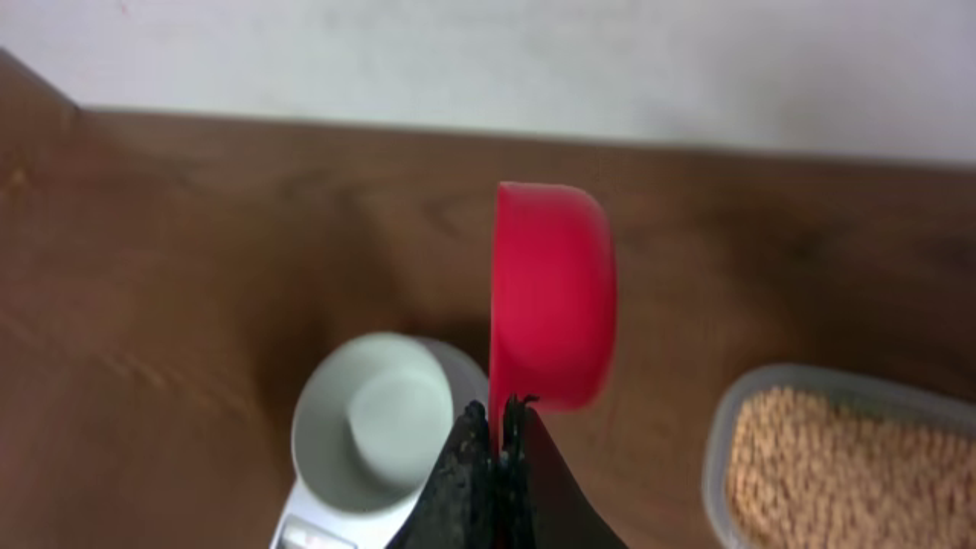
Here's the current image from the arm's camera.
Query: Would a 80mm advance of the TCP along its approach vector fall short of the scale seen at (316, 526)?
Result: yes
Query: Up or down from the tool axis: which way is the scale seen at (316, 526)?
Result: down
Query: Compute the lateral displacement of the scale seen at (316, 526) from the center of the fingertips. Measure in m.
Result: left by 0.129
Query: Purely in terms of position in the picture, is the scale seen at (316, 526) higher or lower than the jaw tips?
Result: lower
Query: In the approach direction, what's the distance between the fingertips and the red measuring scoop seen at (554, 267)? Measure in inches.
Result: 0.9
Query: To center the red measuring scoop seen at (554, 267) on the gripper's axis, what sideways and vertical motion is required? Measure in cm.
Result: right by 1.5 / up by 2.9
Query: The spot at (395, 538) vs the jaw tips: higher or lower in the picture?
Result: lower
